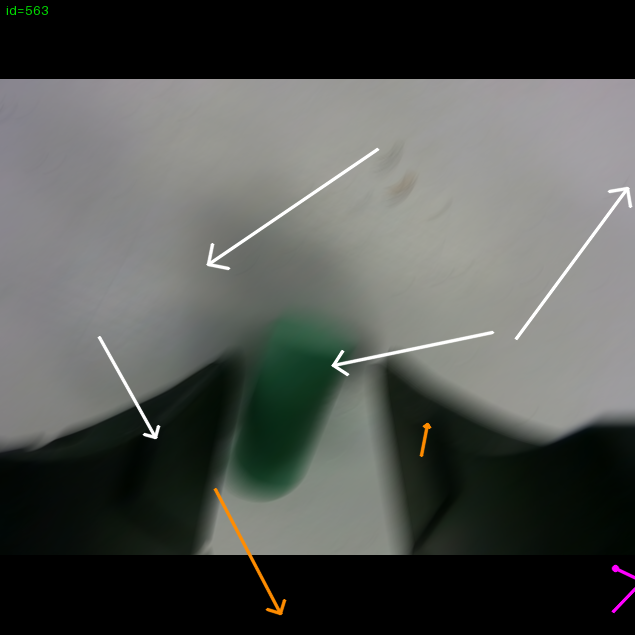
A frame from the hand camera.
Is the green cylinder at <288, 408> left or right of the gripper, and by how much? 0.4 centimetres left.
